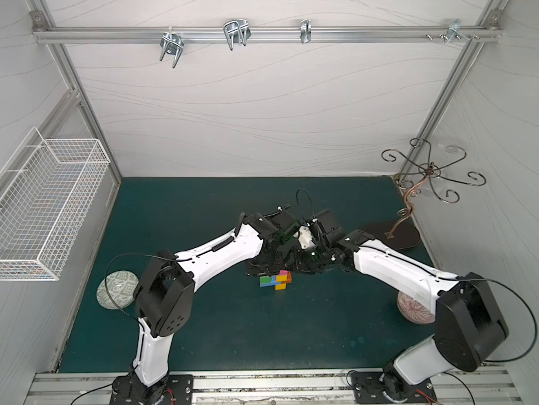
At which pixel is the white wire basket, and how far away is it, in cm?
(27, 225), 69.5 cm
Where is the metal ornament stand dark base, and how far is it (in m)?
(392, 233), 1.029 m
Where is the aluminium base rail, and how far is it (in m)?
(463, 389), 0.689 m
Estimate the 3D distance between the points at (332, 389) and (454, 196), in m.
0.575
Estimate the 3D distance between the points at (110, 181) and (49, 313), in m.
0.568
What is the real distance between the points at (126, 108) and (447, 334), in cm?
105.5
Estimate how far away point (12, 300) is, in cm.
69.9
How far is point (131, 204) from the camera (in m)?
1.164
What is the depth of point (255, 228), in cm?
62.0
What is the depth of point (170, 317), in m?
0.478
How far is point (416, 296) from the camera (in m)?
0.507
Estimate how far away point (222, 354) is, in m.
0.809
